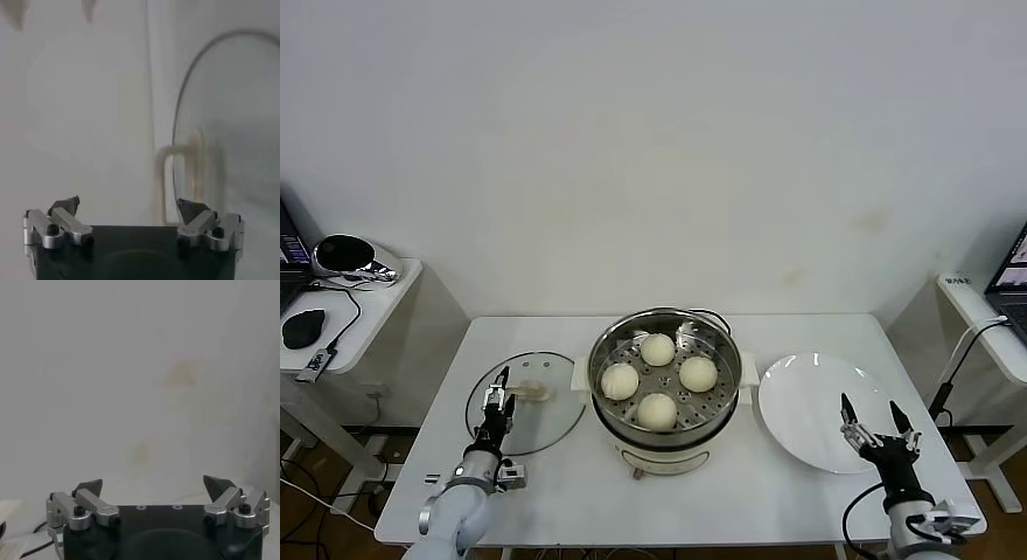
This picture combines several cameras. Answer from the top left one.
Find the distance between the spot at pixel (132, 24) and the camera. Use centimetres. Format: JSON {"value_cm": 50.9}
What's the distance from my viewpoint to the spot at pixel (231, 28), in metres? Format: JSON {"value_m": 0.227}
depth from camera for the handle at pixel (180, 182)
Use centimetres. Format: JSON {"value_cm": 37.1}
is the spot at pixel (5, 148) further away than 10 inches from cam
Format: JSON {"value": true}
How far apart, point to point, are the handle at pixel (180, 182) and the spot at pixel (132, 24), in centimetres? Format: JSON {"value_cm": 33.5}
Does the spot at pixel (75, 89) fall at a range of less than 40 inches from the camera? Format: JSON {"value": true}
